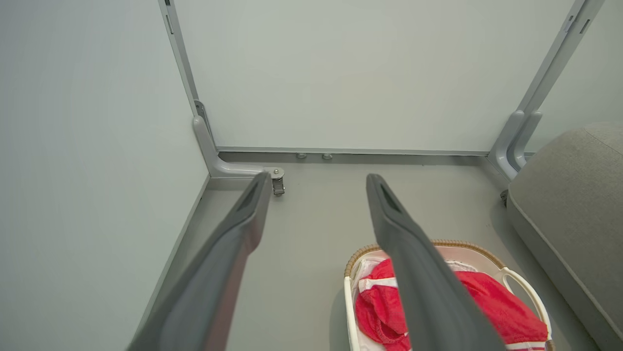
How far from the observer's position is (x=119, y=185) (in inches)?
13.23

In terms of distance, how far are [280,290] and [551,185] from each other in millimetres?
618

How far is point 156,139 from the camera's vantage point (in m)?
0.421

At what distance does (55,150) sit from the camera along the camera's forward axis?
24.0cm

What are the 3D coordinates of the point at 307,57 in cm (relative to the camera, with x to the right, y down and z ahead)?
(-0.9, -27.5, 59.4)

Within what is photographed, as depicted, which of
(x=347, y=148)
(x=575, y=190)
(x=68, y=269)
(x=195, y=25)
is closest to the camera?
(x=68, y=269)

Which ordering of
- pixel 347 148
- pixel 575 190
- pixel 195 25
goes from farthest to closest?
pixel 347 148 → pixel 195 25 → pixel 575 190

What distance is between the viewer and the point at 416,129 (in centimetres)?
73.6

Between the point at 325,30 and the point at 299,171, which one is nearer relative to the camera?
the point at 325,30

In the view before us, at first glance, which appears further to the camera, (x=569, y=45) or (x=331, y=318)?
(x=569, y=45)

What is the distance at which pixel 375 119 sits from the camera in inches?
27.88

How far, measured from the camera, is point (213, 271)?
0.209ft

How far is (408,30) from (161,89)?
1.823 feet

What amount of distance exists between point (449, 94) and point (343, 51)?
0.332m

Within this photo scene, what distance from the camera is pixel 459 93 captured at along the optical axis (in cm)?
66.2

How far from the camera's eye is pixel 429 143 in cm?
76.8

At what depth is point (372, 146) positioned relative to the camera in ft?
2.539

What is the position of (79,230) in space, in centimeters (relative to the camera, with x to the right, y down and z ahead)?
(-27.7, 7.6, 27.0)

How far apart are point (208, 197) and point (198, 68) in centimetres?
35.8

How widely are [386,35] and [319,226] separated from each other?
0.505 meters

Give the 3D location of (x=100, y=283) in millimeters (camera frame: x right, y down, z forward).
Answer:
(-280, 155, 300)

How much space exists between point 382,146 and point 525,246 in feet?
1.522

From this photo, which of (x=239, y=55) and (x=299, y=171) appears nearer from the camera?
(x=239, y=55)
